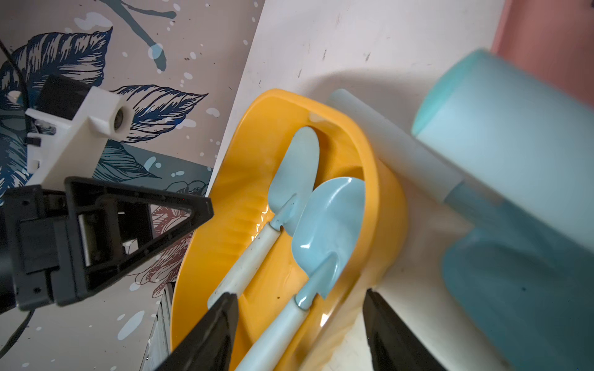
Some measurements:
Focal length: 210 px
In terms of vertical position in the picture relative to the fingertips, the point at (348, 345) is further down.
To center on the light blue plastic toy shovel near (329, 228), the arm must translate right.
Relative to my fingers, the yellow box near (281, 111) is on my left.
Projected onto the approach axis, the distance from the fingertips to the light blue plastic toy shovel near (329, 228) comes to 5.9 cm.
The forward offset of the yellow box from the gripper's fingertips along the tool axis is 12.9 cm.
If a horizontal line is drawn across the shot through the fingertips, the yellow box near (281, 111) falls above it.
